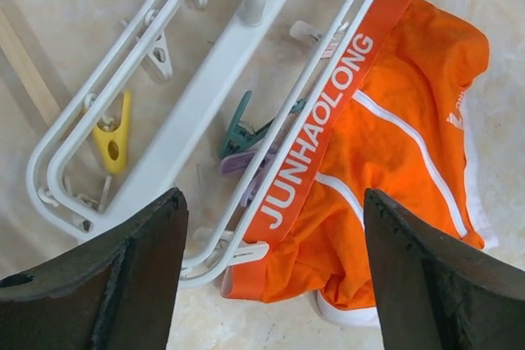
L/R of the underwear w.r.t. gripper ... right
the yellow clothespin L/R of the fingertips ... left
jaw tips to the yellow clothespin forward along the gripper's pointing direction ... 12.3 centimeters
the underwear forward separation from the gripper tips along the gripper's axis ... 15.2 centimeters
